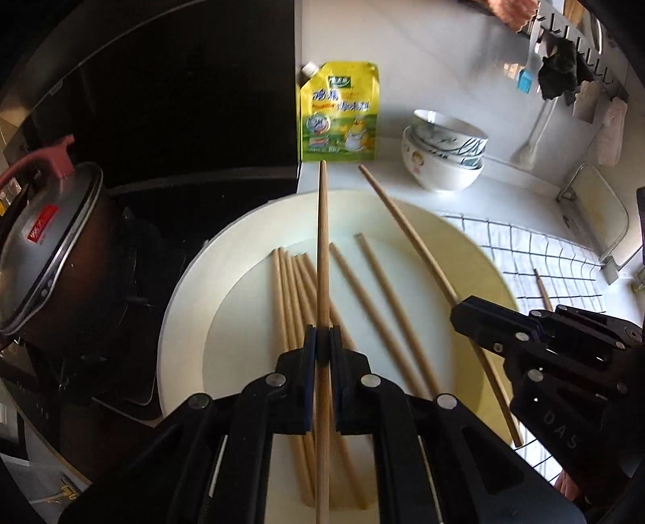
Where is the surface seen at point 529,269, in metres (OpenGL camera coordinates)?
(0.323, 0.001, -0.283)

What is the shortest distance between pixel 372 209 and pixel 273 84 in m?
0.209

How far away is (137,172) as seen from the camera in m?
0.332

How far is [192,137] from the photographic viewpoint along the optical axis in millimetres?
298

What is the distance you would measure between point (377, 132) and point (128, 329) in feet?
1.485

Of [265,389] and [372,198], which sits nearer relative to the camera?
[265,389]

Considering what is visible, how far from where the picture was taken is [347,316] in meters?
0.217

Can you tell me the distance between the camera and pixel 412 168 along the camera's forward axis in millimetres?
328

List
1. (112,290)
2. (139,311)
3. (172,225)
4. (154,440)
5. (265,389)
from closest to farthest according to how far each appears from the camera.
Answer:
(154,440), (265,389), (112,290), (139,311), (172,225)

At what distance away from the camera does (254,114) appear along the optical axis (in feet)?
0.915

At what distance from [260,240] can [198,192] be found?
0.205 m

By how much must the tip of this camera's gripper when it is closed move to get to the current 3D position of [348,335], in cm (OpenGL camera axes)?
(2.3, -2.1, -7.7)

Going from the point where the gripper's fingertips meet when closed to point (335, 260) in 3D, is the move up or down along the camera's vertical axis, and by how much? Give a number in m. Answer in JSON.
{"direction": "up", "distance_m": 0.044}

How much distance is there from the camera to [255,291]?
226mm

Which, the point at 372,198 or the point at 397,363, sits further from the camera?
the point at 372,198

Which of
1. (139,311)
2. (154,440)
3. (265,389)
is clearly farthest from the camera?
(139,311)

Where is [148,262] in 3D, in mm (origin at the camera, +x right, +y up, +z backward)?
(-180, 8, -210)

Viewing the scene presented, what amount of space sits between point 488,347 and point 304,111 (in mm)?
379

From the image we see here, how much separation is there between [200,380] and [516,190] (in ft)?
2.112

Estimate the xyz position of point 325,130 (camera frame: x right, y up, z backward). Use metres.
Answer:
(0.005, 0.220, -0.344)

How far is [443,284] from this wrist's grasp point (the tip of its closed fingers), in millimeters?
81

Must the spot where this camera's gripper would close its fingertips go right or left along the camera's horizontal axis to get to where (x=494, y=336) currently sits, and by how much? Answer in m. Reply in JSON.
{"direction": "right", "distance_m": 0.085}

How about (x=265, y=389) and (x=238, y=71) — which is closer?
(x=265, y=389)

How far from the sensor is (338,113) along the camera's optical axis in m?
0.330

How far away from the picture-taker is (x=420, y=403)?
0.233ft

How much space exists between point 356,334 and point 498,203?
0.387m

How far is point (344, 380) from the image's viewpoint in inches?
3.12
